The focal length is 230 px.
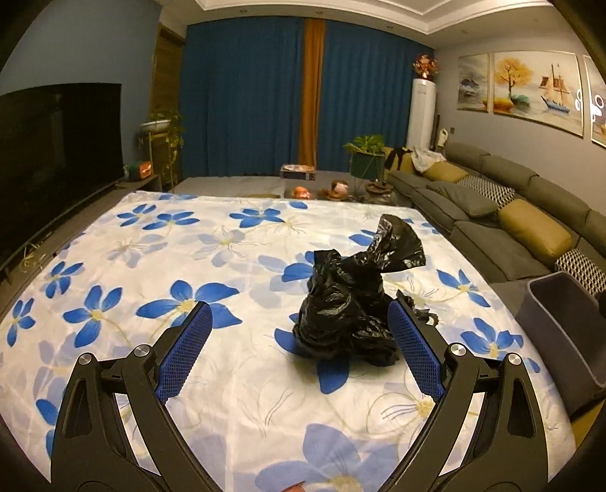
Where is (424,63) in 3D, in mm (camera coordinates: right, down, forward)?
(1703, -2409, 2081)

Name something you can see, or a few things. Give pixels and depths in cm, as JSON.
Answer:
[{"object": "black trash bag", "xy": [352, 303], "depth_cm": 16.0}]

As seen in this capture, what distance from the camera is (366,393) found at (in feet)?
0.493

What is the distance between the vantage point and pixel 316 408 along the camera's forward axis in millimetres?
140

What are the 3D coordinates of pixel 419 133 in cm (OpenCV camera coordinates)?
(160.8, -143.2, 254.3)

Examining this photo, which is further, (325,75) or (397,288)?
(325,75)

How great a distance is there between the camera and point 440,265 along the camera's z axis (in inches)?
12.50

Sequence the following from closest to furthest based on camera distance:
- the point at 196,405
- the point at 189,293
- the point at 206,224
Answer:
the point at 196,405, the point at 189,293, the point at 206,224

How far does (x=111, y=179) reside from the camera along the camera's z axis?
1.276 meters

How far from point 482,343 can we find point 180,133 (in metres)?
2.471

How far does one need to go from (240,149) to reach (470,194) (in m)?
2.753

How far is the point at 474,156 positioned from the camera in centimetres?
175.9

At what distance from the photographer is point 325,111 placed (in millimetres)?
2717

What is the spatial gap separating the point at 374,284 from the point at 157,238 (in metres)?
0.334

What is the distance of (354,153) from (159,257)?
114.8 centimetres

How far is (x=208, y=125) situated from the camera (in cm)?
268.0

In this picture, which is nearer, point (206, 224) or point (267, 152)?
point (206, 224)

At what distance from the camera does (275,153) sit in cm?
296.8
